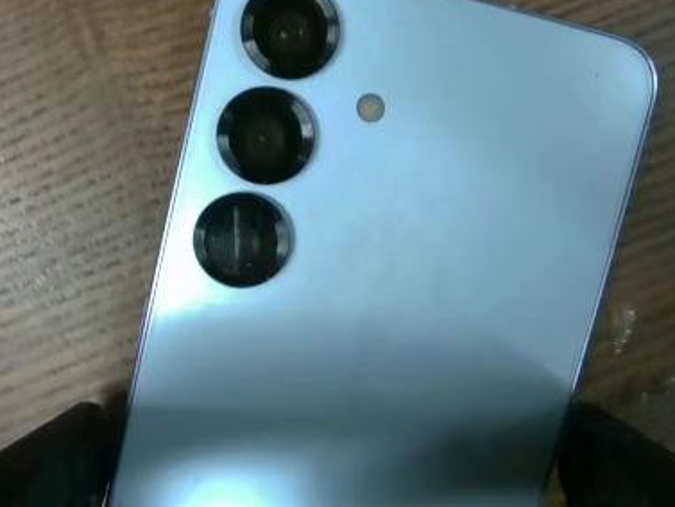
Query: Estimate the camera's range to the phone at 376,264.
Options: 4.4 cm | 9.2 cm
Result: 9.2 cm
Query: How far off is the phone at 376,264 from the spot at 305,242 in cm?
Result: 1.2 cm
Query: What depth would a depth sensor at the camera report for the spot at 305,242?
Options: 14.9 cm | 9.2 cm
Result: 9.2 cm
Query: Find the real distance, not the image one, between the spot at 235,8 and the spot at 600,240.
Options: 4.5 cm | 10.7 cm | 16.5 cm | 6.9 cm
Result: 6.9 cm
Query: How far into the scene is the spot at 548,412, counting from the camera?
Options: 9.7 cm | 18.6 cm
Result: 9.7 cm
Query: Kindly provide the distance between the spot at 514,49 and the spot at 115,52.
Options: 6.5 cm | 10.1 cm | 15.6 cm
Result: 6.5 cm
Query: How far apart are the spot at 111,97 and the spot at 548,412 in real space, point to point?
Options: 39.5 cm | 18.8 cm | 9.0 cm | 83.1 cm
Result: 9.0 cm
